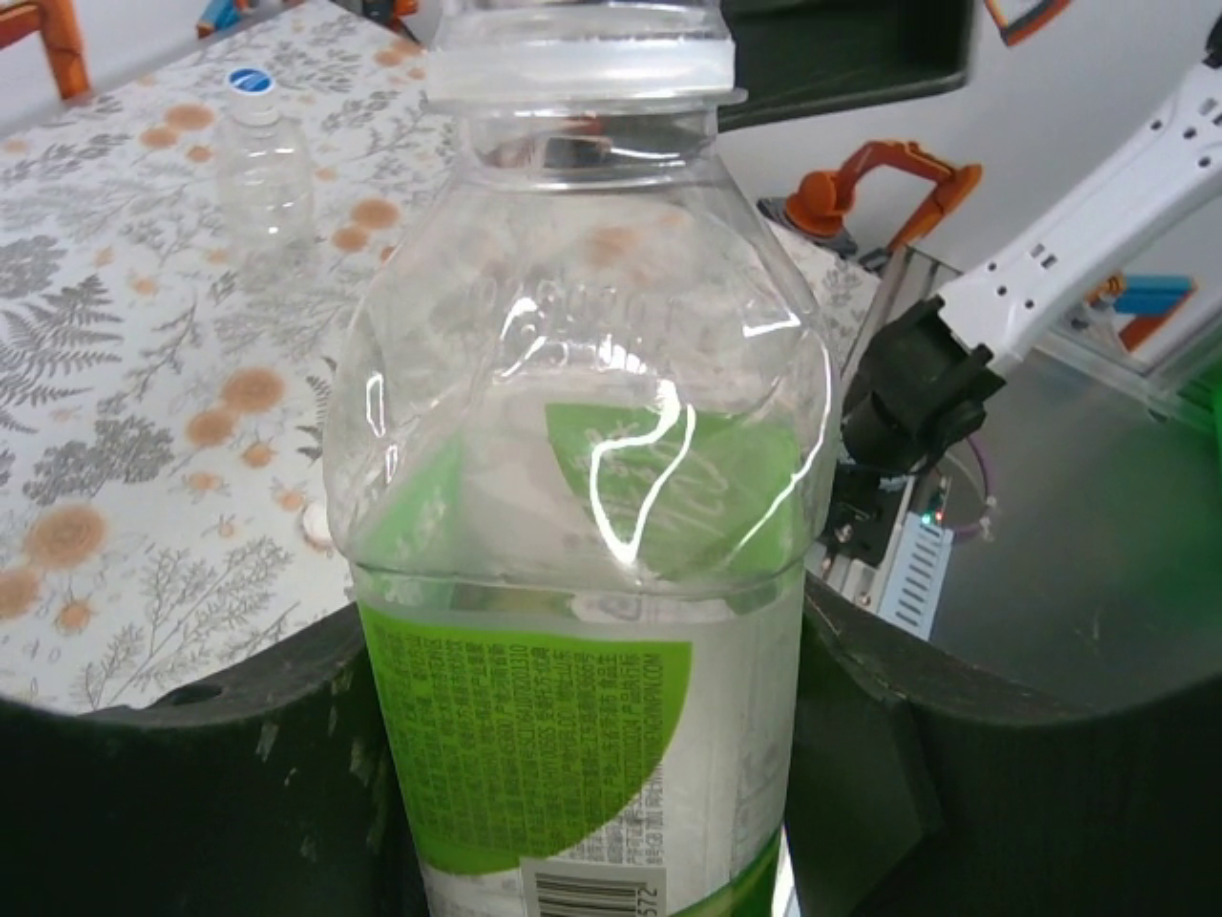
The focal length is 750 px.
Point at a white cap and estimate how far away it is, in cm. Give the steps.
Location: (252, 86)
Opposite edges: (249, 67), (253, 124)
Span in pixels = sqrt((253 - 249)**2 + (124 - 67)**2) = 57 px
Physical span ~ 3.5 cm
Depth = focal length * physical span / span in pixels = 750 * 3.5 / 57 = 46.1 cm
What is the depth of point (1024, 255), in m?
0.455
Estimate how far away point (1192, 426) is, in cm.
72.8
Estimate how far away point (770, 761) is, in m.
0.091
